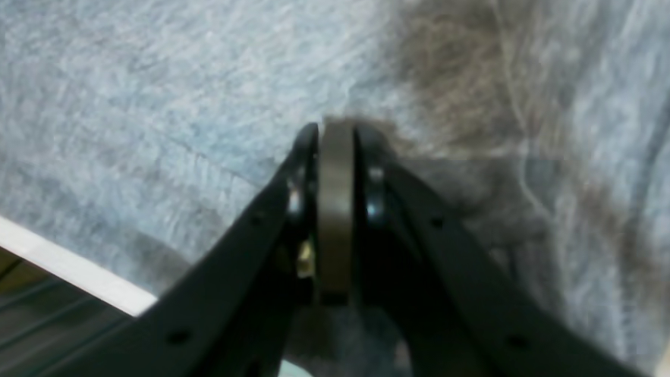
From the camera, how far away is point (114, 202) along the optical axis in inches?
5.22

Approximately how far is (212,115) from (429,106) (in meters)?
0.058

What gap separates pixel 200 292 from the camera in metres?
0.066

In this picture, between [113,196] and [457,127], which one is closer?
[457,127]

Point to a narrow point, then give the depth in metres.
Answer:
(336, 138), 0.096 metres

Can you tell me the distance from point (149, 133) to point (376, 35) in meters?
0.072

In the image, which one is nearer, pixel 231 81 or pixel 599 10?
pixel 599 10

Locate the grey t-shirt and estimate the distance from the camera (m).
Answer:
[124, 70], 0.119 m

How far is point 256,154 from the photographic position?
113 millimetres

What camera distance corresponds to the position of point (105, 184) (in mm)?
132

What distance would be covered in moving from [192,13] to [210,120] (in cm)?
2.8

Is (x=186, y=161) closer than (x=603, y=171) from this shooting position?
No

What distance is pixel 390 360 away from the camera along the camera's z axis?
0.369 feet

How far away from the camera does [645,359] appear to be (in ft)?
0.297

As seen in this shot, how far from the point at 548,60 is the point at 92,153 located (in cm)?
12.8

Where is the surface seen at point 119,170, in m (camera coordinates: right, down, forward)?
(-0.066, -0.006, 0.129)

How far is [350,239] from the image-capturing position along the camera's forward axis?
87 millimetres

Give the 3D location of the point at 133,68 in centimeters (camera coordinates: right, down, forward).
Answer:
(-5.6, -3.3, 11.8)

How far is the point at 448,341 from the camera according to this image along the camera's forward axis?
67 millimetres
